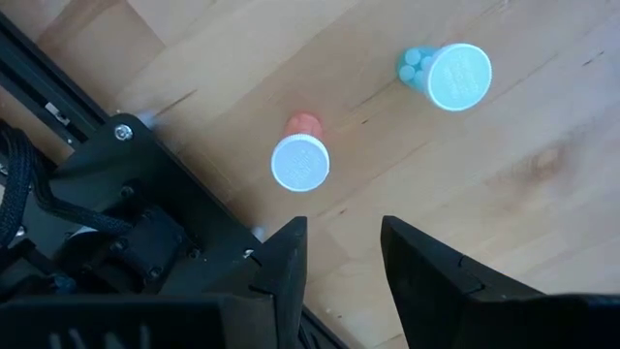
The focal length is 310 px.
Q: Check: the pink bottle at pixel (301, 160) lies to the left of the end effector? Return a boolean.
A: true
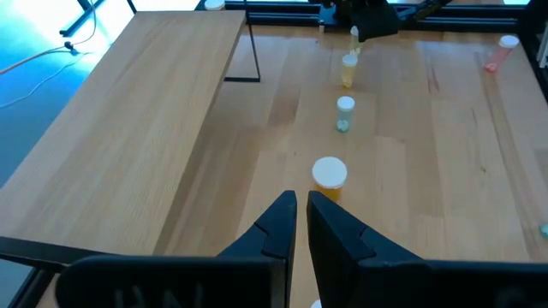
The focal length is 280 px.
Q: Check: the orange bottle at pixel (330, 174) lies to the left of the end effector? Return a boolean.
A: false
